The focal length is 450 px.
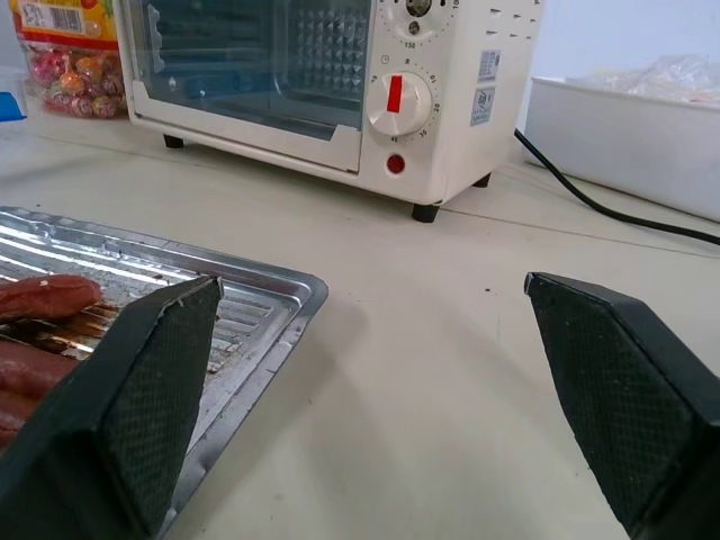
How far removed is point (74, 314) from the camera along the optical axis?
184mm

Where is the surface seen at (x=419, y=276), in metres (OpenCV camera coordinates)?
(0.037, 0.006, 0.255)

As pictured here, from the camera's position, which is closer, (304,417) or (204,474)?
(204,474)

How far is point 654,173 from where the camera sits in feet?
1.348

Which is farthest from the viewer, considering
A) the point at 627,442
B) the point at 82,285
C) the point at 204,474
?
the point at 82,285

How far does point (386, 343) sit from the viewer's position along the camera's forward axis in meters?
0.195

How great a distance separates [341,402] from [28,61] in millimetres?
605

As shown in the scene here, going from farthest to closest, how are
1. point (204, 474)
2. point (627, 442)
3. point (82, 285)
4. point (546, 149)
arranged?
point (546, 149)
point (82, 285)
point (204, 474)
point (627, 442)

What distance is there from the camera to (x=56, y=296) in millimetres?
177

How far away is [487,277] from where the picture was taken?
0.857ft

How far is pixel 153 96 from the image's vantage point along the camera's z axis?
0.408 metres

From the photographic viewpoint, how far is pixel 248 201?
1.100 ft

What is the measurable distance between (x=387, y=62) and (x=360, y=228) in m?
0.108

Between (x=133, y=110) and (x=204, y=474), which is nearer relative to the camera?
(x=204, y=474)

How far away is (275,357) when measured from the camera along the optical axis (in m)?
0.165

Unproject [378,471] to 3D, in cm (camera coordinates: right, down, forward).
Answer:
(0.7, 6.5, 13.7)

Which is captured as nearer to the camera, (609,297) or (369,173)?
(609,297)

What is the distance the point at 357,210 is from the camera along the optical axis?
1.112 feet

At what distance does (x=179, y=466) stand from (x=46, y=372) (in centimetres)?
9.1

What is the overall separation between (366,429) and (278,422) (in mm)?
30

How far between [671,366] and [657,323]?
10mm

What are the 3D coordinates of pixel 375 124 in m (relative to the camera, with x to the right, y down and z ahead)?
(0.013, -0.088, 0.275)

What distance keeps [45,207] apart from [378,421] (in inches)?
10.59
